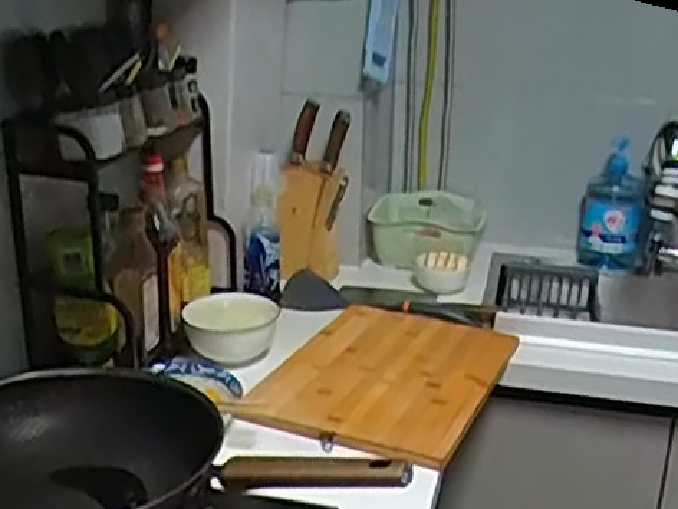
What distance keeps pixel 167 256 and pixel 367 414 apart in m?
0.37

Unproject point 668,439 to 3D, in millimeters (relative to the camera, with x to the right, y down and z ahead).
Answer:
(530, 297, 1380)

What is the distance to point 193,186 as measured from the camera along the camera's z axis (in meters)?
1.42

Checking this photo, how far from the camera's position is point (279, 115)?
1.59 meters

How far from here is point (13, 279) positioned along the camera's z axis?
46.79 inches

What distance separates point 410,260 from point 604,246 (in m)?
0.41

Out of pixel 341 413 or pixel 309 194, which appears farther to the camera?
pixel 309 194

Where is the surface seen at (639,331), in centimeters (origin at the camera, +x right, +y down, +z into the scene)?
(47.5, 12.1, 135.7)

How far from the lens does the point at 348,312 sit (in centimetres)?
146.7

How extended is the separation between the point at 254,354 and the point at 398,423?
0.892 ft

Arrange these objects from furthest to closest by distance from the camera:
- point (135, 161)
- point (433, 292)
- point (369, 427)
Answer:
1. point (433, 292)
2. point (135, 161)
3. point (369, 427)

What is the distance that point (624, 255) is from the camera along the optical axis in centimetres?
172.9

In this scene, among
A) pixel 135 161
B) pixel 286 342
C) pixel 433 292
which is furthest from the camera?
pixel 433 292

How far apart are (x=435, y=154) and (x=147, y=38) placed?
689 mm

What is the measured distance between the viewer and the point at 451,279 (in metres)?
1.58

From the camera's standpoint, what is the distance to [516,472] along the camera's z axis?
1.51 metres

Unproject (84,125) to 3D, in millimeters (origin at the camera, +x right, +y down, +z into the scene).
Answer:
(-321, -162, 1118)

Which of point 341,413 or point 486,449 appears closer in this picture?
point 341,413

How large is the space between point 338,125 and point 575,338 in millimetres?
537

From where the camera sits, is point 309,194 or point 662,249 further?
point 662,249

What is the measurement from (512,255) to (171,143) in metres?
0.77

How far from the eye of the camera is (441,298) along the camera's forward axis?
158.6 centimetres

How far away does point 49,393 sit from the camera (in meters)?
0.97
